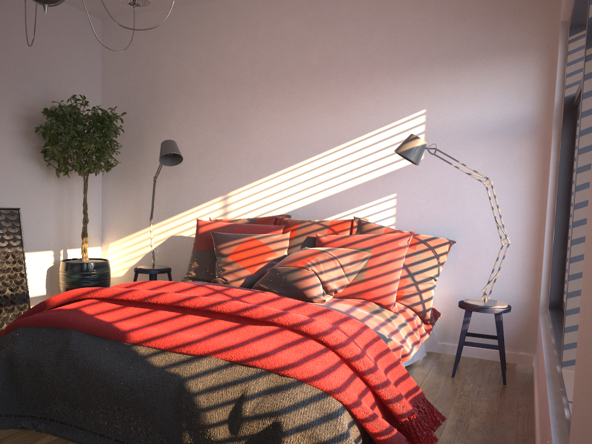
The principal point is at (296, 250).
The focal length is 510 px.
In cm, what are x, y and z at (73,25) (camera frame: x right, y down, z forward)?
(-211, -213, 485)

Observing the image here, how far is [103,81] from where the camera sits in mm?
5206

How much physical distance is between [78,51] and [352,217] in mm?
3132

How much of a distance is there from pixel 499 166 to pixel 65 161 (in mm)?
3589

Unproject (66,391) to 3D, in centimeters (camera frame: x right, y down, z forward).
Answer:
(-107, 65, 238)

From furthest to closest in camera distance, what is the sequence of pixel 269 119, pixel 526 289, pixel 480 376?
pixel 269 119 > pixel 526 289 > pixel 480 376

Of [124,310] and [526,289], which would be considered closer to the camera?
[124,310]

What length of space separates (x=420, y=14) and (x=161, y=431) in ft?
11.2

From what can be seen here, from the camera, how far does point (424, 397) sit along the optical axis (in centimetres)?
239

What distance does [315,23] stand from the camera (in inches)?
166

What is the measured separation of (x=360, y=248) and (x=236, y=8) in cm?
253

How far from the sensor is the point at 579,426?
3.07ft

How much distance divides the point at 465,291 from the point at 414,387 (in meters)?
1.68

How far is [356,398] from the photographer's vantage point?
1971 millimetres

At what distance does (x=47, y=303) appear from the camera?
2855 millimetres

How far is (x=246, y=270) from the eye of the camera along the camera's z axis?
3628 mm

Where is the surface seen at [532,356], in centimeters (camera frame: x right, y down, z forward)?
(171, 77, 370)

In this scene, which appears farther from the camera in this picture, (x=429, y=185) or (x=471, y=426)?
(x=429, y=185)

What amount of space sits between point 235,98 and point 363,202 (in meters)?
1.52

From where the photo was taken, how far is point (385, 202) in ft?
13.4

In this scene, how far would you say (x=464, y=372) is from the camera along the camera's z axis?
3.51 meters

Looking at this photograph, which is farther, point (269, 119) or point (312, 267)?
point (269, 119)

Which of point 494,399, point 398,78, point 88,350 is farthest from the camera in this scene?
point 398,78
